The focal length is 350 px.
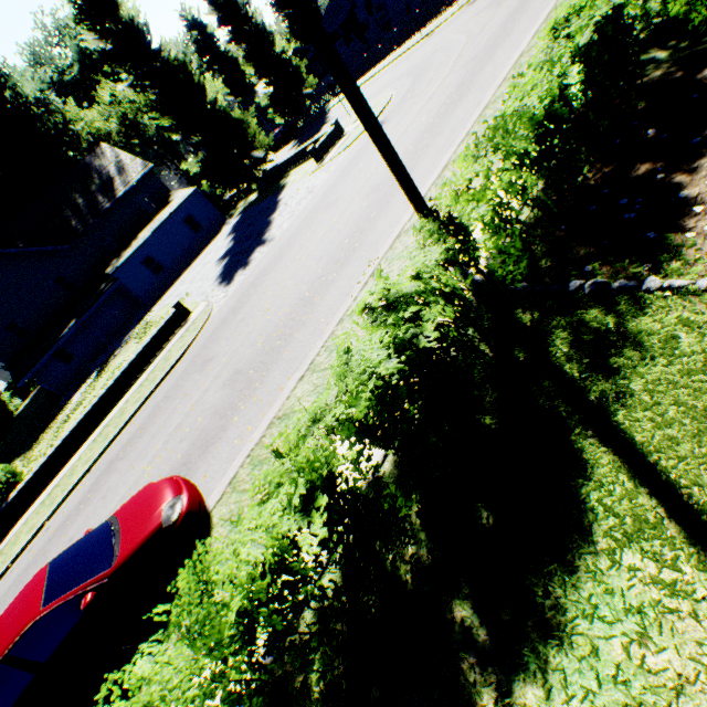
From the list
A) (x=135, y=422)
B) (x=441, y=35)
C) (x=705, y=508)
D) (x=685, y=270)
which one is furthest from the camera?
(x=441, y=35)

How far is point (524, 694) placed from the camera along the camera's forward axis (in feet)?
9.08

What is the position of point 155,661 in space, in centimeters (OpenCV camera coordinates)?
(-167, 259, 297)

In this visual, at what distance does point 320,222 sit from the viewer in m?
13.8

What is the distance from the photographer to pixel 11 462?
78.9 ft

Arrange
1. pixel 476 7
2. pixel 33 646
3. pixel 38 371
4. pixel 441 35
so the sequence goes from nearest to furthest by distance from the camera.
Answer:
pixel 33 646 < pixel 476 7 < pixel 441 35 < pixel 38 371

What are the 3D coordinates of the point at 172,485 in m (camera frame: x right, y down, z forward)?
(-3.33, 2.44, 6.52)

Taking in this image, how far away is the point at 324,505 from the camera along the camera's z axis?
3.22m

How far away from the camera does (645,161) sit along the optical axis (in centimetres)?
537

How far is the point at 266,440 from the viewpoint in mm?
6871

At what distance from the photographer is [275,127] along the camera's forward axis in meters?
60.5

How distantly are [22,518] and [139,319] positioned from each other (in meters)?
17.2

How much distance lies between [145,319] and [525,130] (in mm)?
27900

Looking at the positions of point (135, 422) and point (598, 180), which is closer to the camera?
point (598, 180)

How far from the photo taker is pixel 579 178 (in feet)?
18.4

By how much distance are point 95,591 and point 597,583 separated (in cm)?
646

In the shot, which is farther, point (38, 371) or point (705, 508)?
point (38, 371)

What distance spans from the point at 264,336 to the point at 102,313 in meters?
29.3

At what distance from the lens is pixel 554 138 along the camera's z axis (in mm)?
5148

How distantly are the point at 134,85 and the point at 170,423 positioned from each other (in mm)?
26177

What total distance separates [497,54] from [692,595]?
16.8 meters

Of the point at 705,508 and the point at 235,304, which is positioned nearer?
the point at 705,508

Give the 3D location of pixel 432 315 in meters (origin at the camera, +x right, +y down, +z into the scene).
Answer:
(0.78, -0.38, 3.50)
